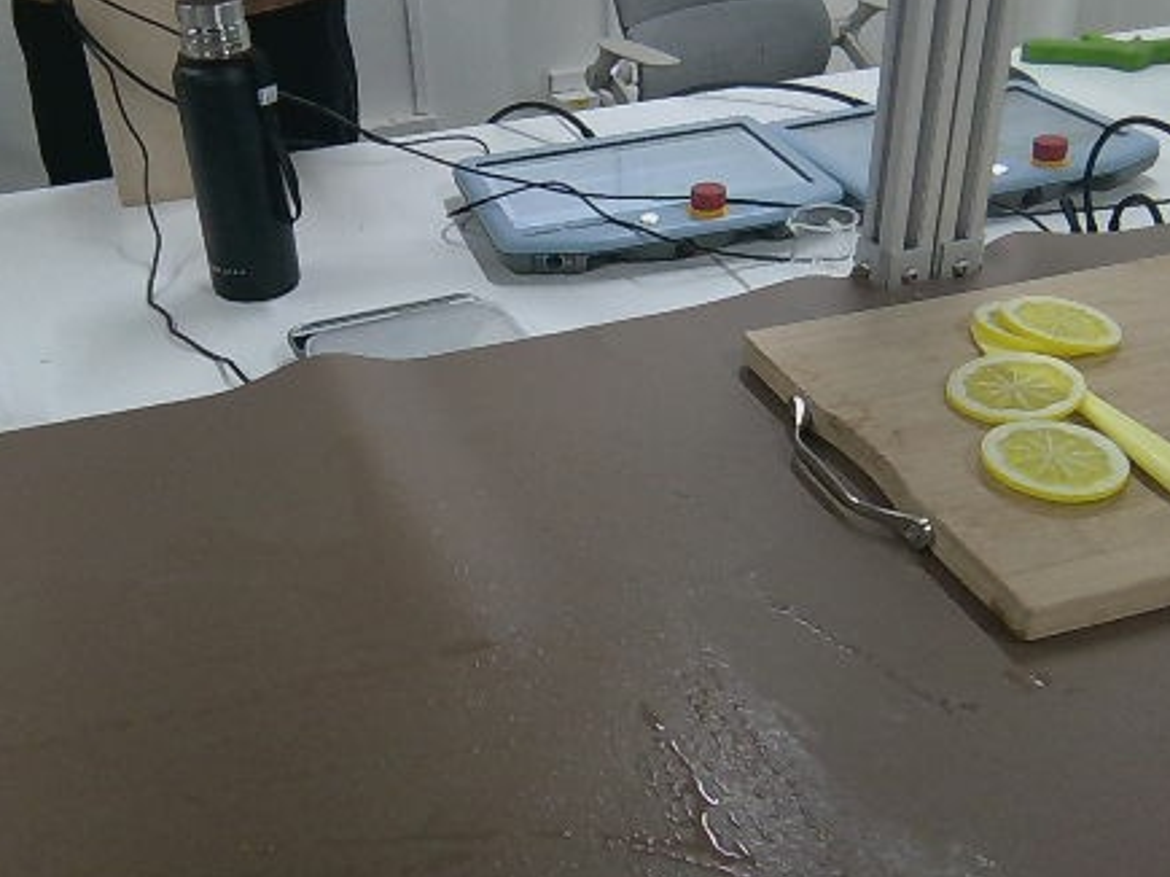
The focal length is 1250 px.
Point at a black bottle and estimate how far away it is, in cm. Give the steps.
Location: (224, 82)
Edges: (189, 155), (279, 137)
Size in pixels = √((279 − 189)² + (155 − 137)²) = 92 px
Actual size ≈ 6.8 cm
Depth = focal length × actual size / size in pixels = 1250 × 6.8 / 92 = 92.4 cm
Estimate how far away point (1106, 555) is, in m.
0.477
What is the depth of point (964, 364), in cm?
59.2
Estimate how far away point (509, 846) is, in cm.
39.5
